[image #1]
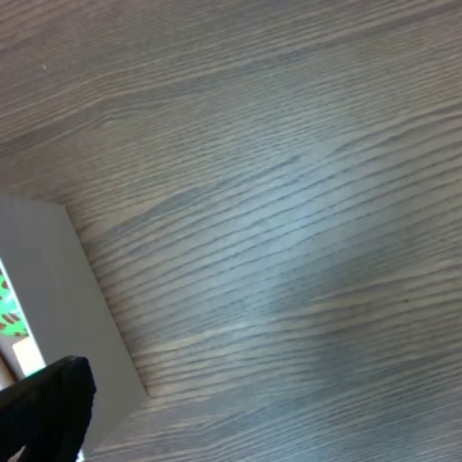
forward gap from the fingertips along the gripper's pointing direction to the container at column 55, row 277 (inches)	7.6
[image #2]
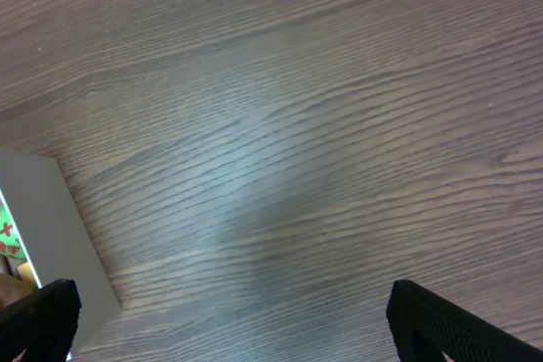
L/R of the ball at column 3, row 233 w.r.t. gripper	left
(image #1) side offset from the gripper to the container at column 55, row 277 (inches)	6.7 left
